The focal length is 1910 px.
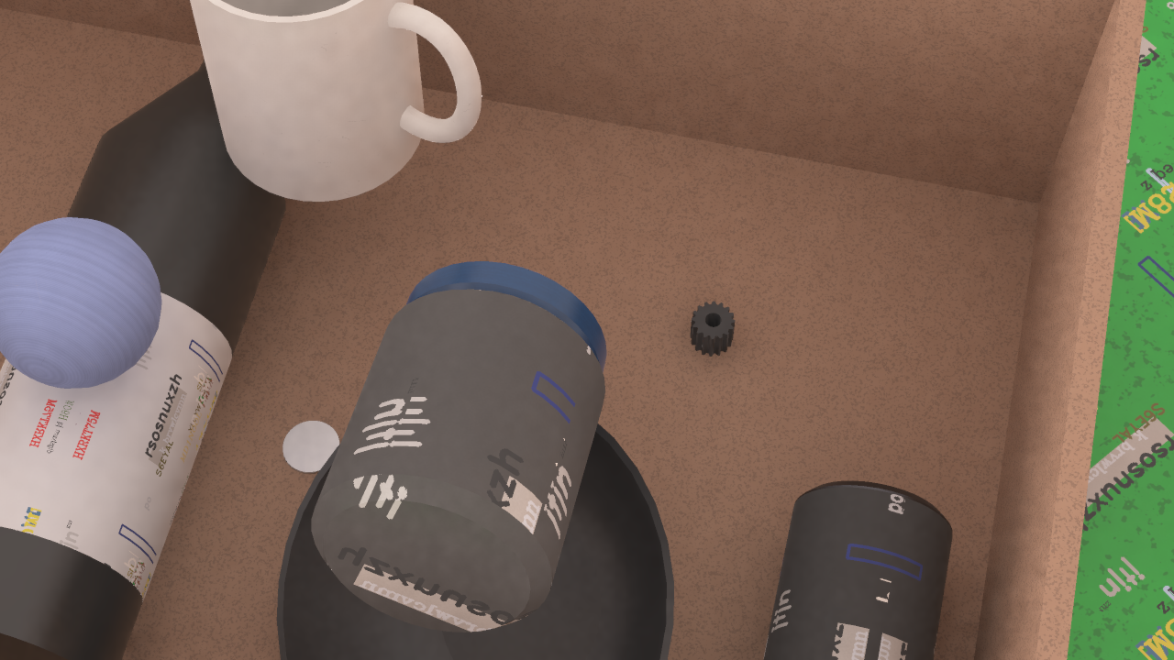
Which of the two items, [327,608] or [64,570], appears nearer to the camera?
[64,570]

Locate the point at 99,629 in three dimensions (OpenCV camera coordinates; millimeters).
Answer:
(-189, 116, 742)

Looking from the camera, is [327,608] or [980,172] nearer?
[327,608]

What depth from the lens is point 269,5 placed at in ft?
2.703

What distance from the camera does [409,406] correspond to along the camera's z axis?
0.643 meters

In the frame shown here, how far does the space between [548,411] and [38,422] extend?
0.228 meters

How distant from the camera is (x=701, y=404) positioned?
85.6cm

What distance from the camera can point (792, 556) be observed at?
2.524ft

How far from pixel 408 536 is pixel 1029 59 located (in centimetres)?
35.7

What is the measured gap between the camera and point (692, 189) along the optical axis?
0.910 meters

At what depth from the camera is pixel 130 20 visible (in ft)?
3.113

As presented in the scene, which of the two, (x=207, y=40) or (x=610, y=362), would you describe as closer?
(x=207, y=40)

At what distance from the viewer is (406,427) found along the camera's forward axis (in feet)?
2.089

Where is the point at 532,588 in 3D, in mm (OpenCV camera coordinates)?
(-18, 87, 643)

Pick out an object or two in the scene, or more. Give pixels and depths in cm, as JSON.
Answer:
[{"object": "mug", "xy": [327, 90], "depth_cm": 75.3}, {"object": "coin", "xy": [309, 445], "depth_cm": 84.6}]

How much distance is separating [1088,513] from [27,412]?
0.449 meters

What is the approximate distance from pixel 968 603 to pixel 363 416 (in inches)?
11.68

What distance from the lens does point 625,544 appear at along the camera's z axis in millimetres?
761
